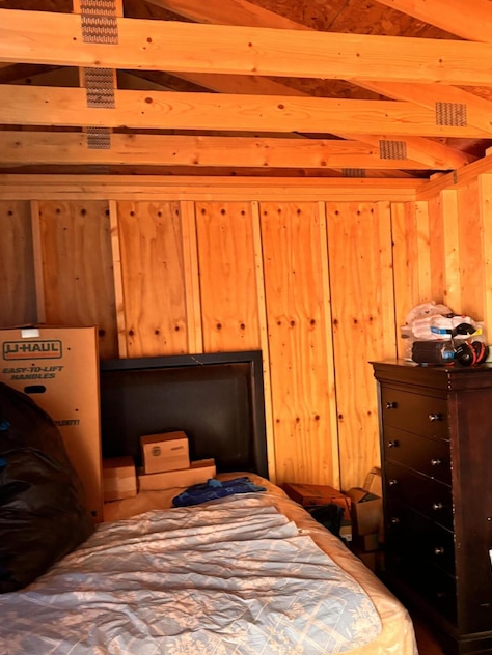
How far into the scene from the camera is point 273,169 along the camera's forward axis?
11.6ft

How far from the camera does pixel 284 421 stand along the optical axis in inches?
136

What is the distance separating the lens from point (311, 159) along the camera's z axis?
304 centimetres

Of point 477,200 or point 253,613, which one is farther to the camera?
point 477,200

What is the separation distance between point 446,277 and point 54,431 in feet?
7.25

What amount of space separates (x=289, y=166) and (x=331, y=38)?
3.71ft

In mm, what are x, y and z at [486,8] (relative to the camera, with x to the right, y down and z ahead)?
(829, -1099, 1996)

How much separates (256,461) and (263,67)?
217cm

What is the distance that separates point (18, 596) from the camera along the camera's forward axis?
5.77 ft

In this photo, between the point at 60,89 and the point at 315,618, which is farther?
the point at 60,89

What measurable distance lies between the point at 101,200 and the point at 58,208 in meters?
0.23

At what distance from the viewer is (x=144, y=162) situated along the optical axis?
2.88 meters

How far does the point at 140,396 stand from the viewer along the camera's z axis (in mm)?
3230

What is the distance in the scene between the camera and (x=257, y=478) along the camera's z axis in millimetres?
3090

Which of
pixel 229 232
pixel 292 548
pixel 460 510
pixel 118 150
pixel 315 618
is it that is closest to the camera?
pixel 315 618

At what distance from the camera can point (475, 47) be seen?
1977mm

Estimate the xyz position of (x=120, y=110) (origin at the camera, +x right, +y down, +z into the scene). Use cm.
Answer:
(-48, -84, 230)

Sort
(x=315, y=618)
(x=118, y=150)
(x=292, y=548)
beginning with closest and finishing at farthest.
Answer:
(x=315, y=618) → (x=292, y=548) → (x=118, y=150)

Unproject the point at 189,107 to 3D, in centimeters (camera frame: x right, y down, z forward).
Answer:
(-22, -88, 237)

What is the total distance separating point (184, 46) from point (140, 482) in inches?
78.2

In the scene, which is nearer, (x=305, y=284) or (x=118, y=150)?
(x=118, y=150)

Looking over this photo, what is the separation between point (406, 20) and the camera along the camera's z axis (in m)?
2.36

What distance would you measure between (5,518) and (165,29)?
1628 mm
